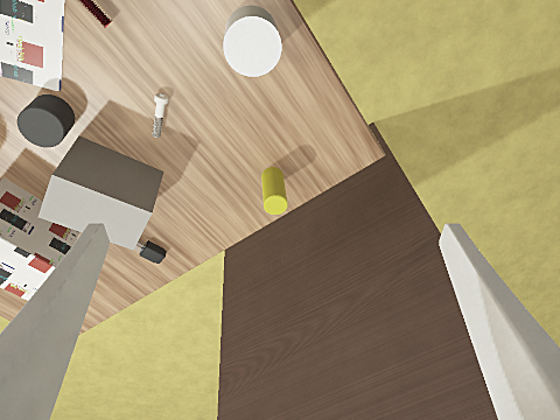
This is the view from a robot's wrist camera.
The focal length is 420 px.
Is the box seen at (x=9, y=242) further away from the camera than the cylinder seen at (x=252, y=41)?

yep

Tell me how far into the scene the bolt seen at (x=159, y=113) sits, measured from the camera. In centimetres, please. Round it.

Maybe 38 centimetres.

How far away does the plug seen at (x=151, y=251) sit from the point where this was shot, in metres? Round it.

The plug seen at (x=151, y=251) sits about 0.48 metres away.

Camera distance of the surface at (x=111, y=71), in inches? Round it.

The camera is 15 inches from the surface at (x=111, y=71).

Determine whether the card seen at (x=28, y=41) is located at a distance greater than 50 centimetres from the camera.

nope

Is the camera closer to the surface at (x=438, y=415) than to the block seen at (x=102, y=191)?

nope

